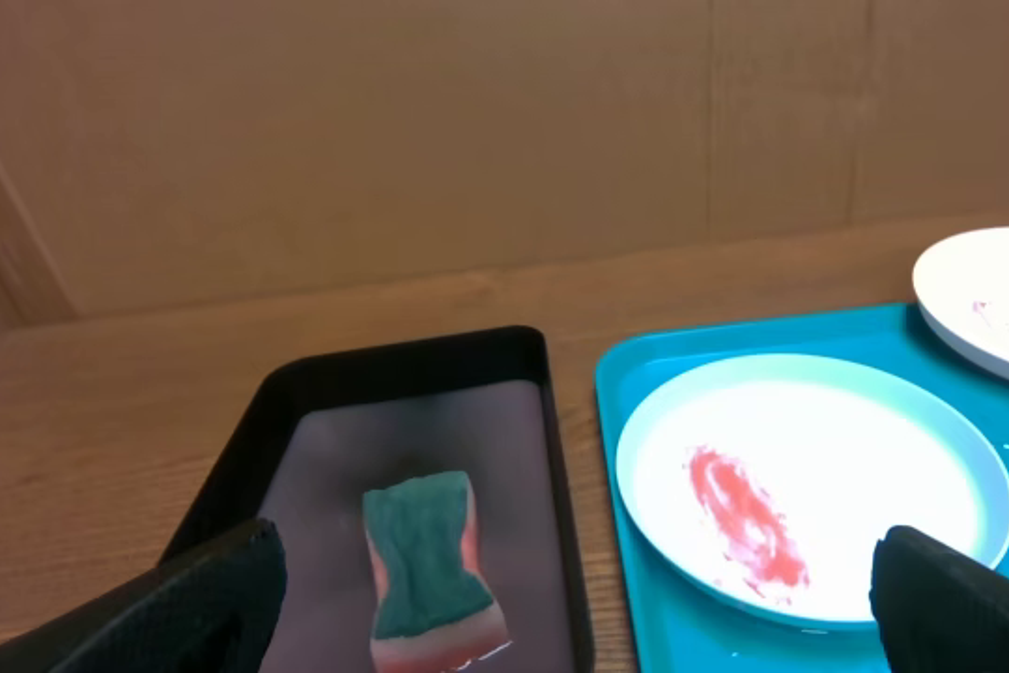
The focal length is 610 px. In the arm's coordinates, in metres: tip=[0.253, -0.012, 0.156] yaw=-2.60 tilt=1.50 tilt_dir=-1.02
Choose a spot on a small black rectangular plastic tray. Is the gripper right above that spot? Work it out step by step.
Small black rectangular plastic tray: at (400, 356)
Where the gripper would land: below the picture
Offset right in the picture ≈ -0.134 m
Offset up in the picture ≈ 0.283 m
Picture right, in the arm's axes = (cos(yaw), sin(yaw)) = (cos(-2.60), sin(-2.60)) = (-0.857, -0.516)
Picture up, in the arm's axes = (-sin(yaw), cos(yaw)) = (0.516, -0.857)
Move = offset right × picture right + offset up × picture up = -0.134 × (-0.857, -0.516) + 0.283 × (0.516, -0.857) = (0.261, -0.173) m
Target = tip + move = (0.253, -0.012) + (0.261, -0.173) = (0.514, -0.185) m
Length of the move = √(0.261² + (-0.173)²) = 0.313 m
Lined up (within 0.02 m)? 0.313 ≥ 0.02, so no
